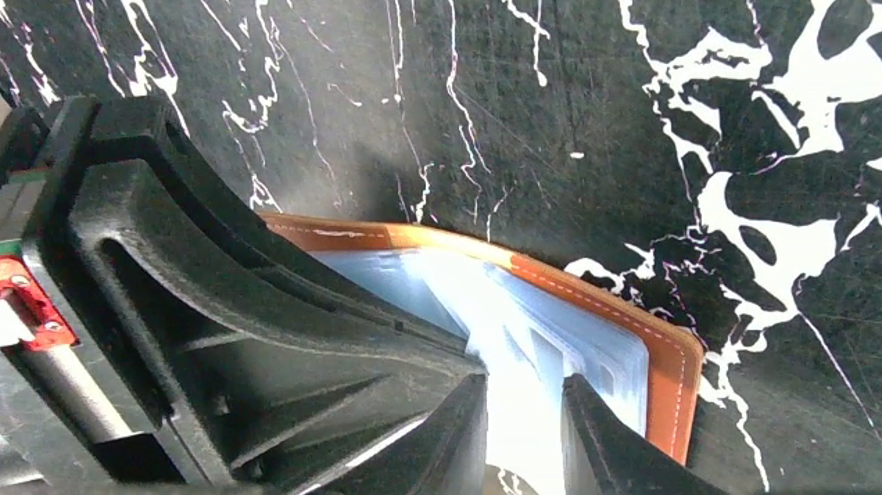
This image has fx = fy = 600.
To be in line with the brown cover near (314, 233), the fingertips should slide 0.065 m left.
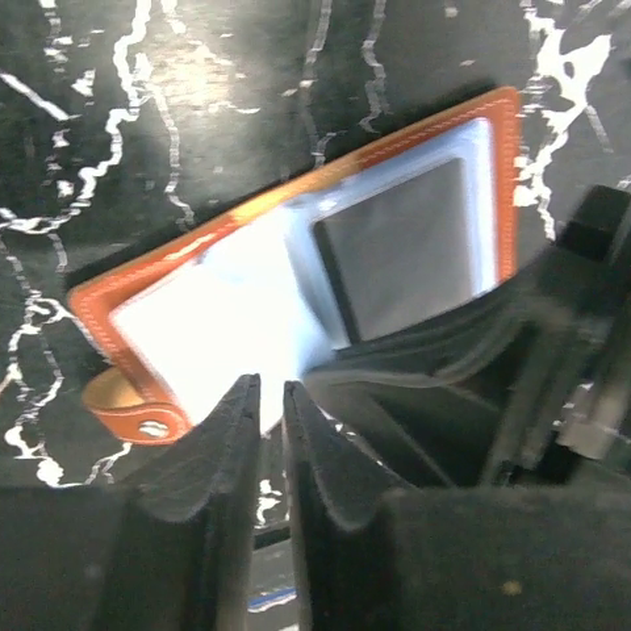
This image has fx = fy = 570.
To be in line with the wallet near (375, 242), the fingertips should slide 0.036 m right.
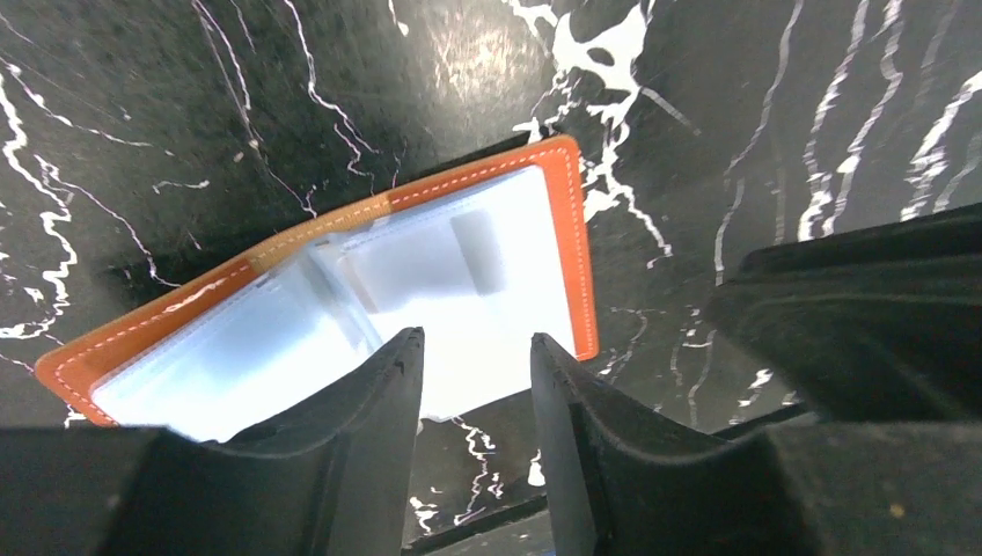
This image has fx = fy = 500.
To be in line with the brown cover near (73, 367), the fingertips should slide 0.102 m left.
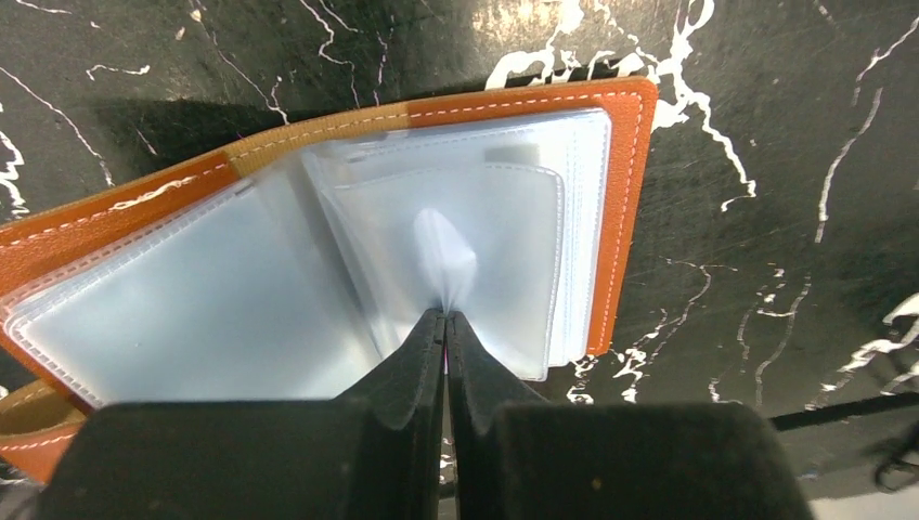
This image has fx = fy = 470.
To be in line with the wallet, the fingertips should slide 0.049 m left.
